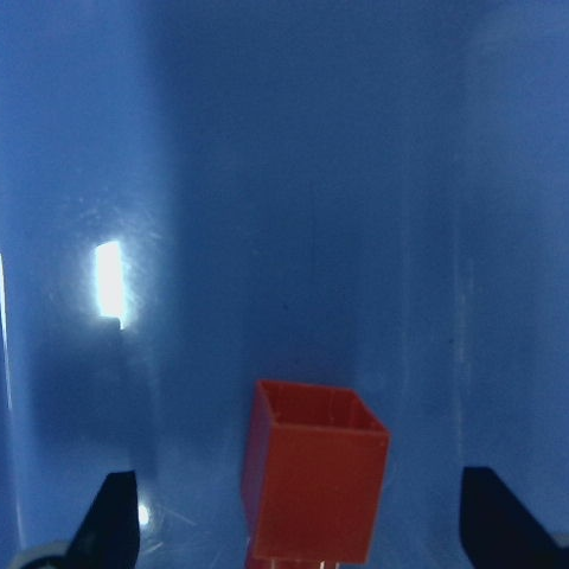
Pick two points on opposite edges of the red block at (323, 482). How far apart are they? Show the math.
True size ≈ 3.9 cm
Edge pixels: (244, 471), (379, 490)
Size in the image = √((379 − 244)² + (490 − 471)²) = 136 px
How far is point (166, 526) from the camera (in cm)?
17.1
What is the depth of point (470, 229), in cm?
16.8
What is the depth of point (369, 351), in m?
0.17
